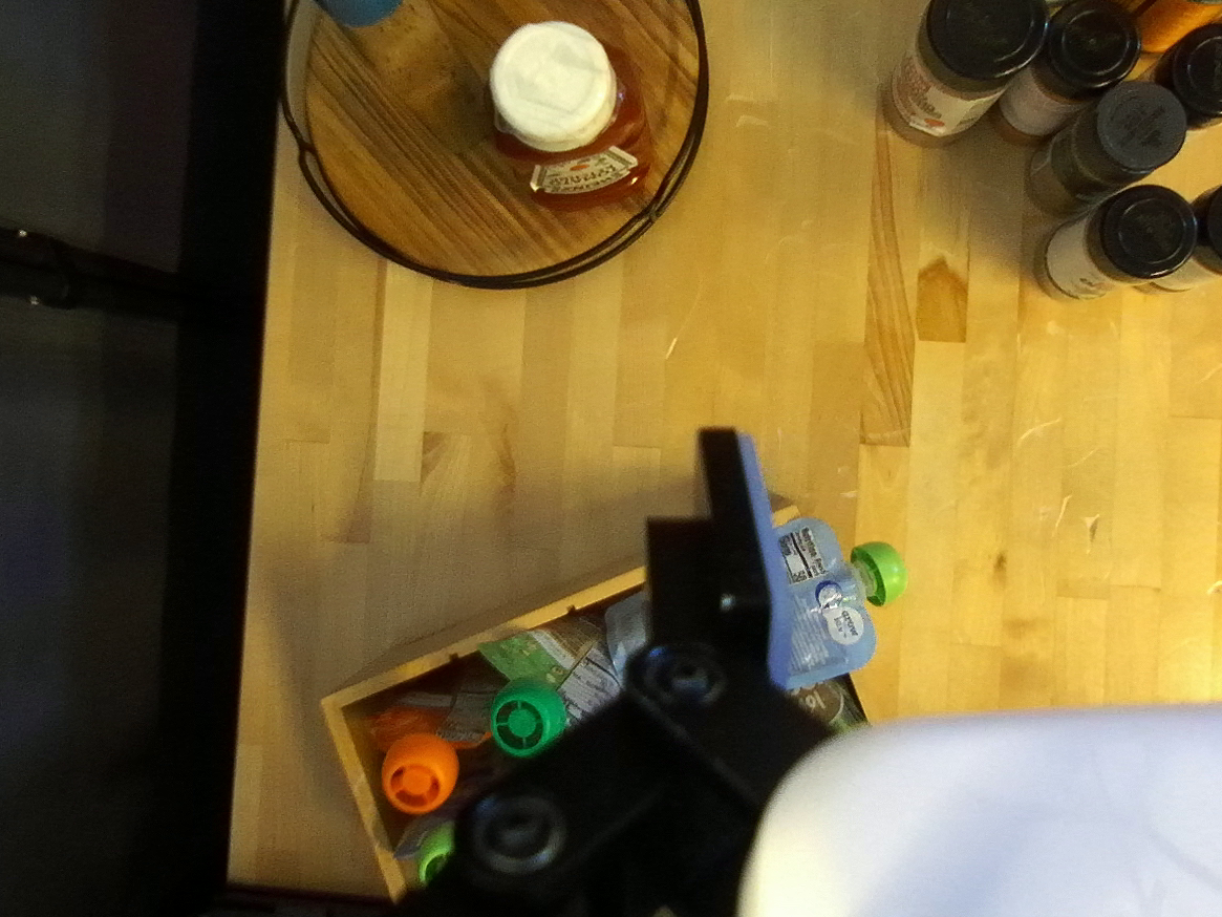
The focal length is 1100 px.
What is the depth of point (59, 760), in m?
0.73
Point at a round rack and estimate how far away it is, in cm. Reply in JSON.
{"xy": [411, 178], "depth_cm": 63.2}
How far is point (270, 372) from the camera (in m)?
0.66
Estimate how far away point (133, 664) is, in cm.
81.8
